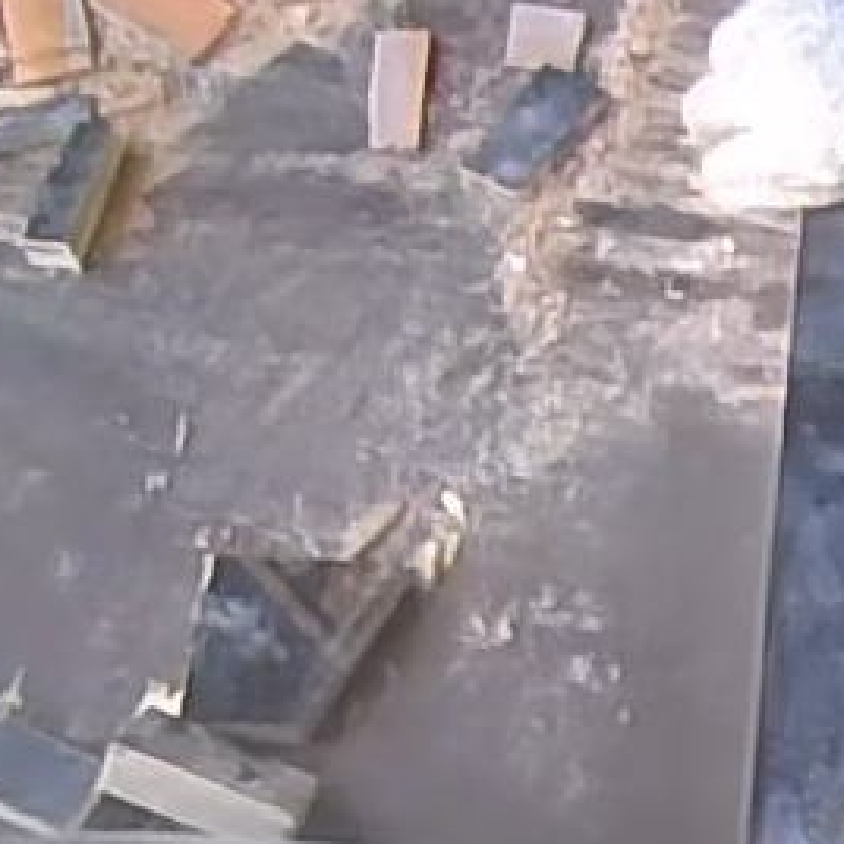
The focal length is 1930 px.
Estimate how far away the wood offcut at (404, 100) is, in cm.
59.9
